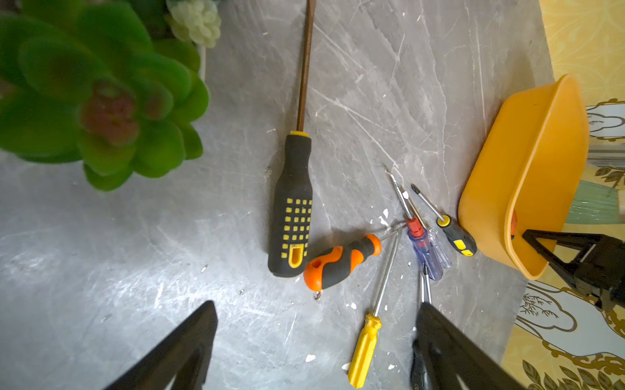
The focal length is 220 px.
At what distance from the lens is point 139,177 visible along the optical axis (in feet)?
0.399

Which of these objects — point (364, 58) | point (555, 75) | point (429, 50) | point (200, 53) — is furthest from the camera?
point (555, 75)

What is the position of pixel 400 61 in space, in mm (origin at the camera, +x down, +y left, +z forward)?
(-122, -86, 210)

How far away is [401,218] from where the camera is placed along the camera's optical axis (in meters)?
0.249

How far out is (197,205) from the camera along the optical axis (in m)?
0.139

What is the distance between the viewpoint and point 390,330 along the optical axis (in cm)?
27.1

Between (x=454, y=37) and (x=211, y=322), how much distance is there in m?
0.341

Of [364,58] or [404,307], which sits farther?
[404,307]

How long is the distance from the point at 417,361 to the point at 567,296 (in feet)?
1.849

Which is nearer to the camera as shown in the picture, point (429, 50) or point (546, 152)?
point (429, 50)

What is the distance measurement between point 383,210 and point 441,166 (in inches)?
4.29

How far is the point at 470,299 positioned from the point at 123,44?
19.99 inches

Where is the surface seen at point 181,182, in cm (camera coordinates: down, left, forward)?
(-0.7, 7.9, 13.2)

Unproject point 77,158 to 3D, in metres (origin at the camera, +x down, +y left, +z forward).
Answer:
(-0.011, 0.075, 0.070)

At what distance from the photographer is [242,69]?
0.457 ft

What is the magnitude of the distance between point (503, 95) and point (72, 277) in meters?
0.510

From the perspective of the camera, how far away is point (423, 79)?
23.2 cm

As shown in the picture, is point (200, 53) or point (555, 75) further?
point (555, 75)

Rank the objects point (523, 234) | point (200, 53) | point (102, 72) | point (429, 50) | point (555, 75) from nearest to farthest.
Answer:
point (102, 72)
point (200, 53)
point (429, 50)
point (523, 234)
point (555, 75)

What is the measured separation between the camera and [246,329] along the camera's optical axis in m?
0.170

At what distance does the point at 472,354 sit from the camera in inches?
2.54

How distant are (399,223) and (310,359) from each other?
158 mm

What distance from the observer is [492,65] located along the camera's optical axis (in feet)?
0.999
